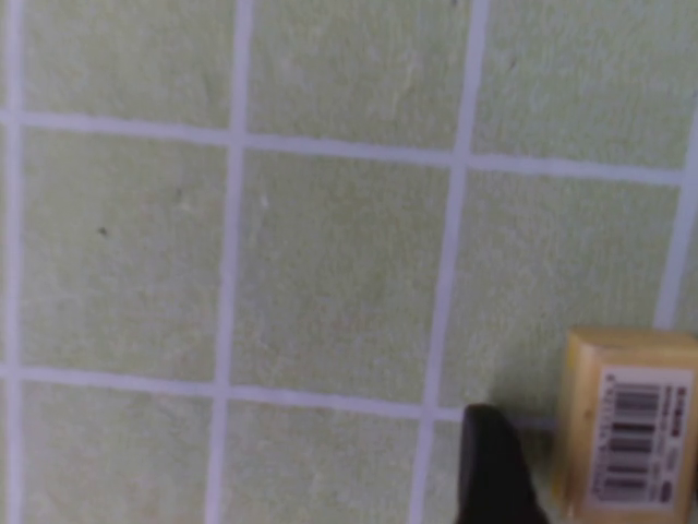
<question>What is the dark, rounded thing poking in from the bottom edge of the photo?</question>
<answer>Probably a gripper finger</answer>
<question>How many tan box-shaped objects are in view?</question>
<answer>There is one tan box-shaped object.</answer>
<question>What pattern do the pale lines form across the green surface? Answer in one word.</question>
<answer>Grid</answer>
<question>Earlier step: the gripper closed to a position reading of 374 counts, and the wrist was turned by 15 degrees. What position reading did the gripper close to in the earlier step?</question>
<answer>The gripper closed to a position reading of 374 counts.</answer>
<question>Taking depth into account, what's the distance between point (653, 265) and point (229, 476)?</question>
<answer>Roughly 3.8 inches.</answer>
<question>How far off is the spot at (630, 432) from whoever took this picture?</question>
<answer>Roughly 4.9 inches.</answer>
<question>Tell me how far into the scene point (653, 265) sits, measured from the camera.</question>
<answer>Roughly 5.2 inches.</answer>
